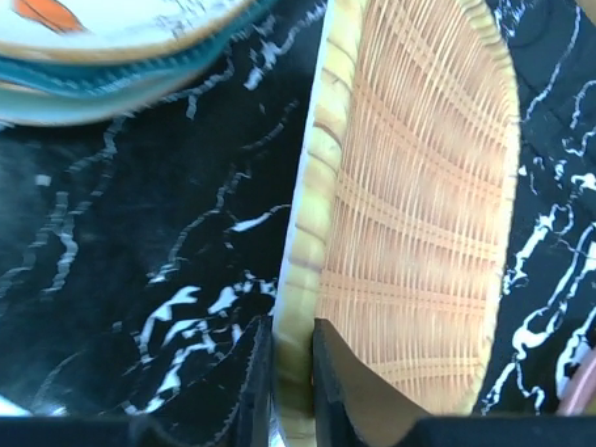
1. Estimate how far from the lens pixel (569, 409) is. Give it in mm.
The depth is 297 mm.
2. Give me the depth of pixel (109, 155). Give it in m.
Looks like 0.226 m.
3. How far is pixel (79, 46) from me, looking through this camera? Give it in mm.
I'd estimate 171 mm.
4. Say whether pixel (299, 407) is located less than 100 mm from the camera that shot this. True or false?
False
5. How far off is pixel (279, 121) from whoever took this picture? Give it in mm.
I'd say 255 mm.
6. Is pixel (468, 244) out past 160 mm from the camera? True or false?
True
